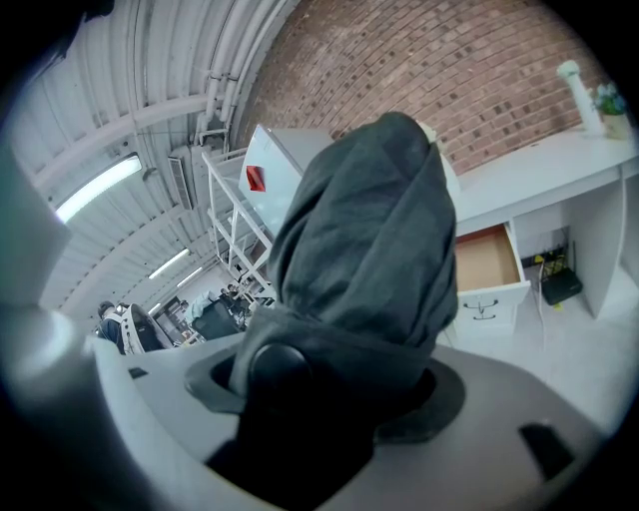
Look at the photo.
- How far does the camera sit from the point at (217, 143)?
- approx. 1.38 m
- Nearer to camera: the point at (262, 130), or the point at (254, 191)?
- the point at (262, 130)
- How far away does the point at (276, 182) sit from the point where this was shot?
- approx. 0.70 m
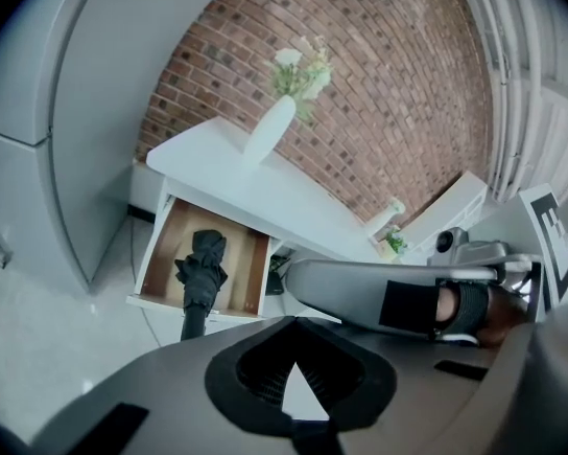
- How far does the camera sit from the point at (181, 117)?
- approx. 0.57 m
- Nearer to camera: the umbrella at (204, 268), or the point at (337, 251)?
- the umbrella at (204, 268)
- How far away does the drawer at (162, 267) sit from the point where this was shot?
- approx. 0.35 m
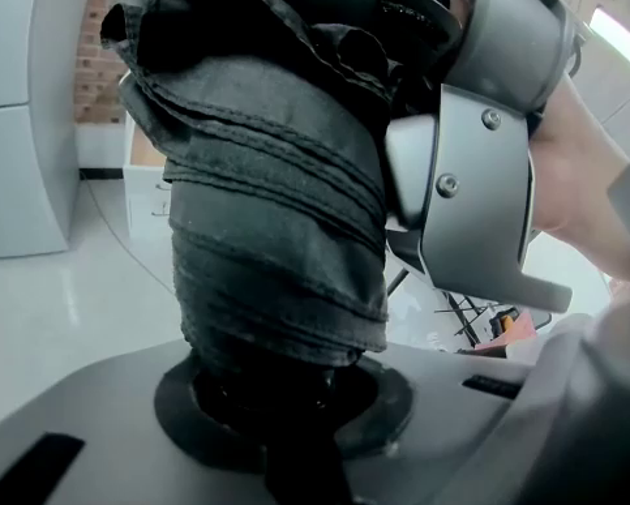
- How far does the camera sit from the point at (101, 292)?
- approx. 0.53 m
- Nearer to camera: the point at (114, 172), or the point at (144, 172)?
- the point at (144, 172)
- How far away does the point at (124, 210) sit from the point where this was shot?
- approx. 0.74 m
